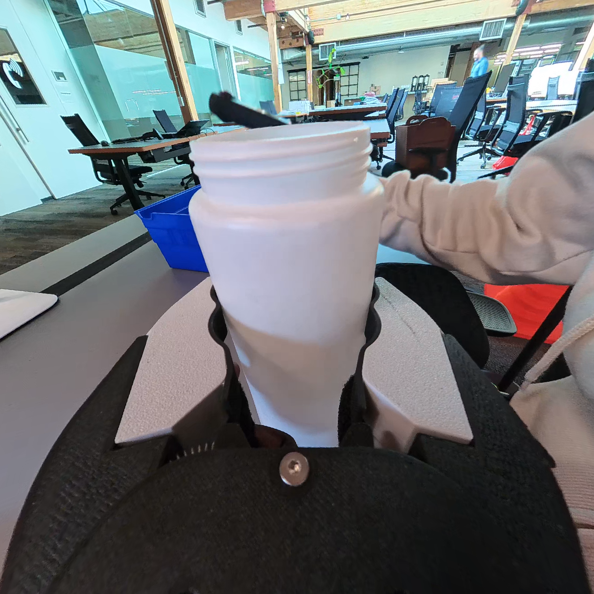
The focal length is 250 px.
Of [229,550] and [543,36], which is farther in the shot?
[543,36]

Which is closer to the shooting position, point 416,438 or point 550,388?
point 416,438

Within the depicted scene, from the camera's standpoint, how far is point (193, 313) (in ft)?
0.32

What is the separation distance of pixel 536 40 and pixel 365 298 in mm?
8389

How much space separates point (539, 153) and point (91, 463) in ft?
1.35

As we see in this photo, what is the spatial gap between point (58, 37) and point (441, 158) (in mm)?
5873

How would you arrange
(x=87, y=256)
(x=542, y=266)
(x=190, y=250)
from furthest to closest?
(x=87, y=256) > (x=190, y=250) > (x=542, y=266)

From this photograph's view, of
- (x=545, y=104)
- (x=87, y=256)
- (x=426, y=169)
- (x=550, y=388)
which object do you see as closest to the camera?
(x=550, y=388)

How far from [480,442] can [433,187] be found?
35.1 cm

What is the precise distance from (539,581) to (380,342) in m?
0.06

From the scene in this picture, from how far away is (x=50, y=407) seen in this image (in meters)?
0.23

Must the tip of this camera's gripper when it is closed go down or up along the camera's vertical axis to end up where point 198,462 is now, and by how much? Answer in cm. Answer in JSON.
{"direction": "down", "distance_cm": 4.3}

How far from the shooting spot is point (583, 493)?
0.14 meters

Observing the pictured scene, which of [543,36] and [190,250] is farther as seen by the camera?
[543,36]

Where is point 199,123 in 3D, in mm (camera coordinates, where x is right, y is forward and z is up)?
(-960, 2460, 1709)

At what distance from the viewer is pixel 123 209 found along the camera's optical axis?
3.22m

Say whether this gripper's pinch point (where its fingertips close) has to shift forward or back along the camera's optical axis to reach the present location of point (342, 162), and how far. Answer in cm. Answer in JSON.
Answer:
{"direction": "back", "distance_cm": 7.6}

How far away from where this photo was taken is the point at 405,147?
1813 millimetres

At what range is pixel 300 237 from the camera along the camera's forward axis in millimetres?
72

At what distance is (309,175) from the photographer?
0.216 feet

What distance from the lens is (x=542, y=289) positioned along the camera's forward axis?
104.6 centimetres

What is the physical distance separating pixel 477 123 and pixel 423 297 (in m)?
4.71

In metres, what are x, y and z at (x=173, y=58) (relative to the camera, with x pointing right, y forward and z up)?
(-1.770, 3.570, 3.419)

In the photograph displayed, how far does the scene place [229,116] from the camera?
1.189ft

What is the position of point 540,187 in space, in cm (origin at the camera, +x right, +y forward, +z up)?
(25.4, 25.9, 11.4)

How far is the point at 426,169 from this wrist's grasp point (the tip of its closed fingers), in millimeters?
2149

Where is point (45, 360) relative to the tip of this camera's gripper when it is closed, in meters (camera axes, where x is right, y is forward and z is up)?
(-0.283, 0.138, -0.081)
